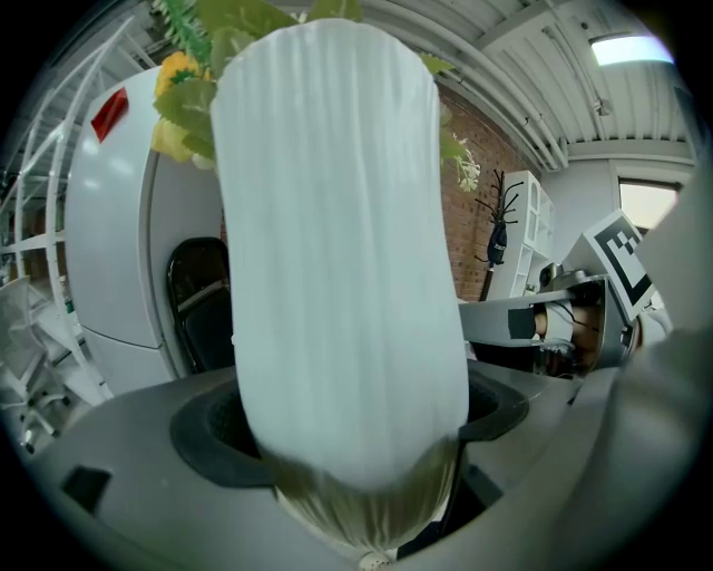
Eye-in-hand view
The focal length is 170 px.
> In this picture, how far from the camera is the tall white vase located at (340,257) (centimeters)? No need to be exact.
6 centimeters
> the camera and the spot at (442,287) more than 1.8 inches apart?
yes
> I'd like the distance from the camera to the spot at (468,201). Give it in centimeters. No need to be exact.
118 centimeters
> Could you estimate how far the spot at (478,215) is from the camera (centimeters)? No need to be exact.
125 centimeters
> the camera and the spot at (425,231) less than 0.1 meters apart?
yes
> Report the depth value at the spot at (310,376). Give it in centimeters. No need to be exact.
5 centimeters
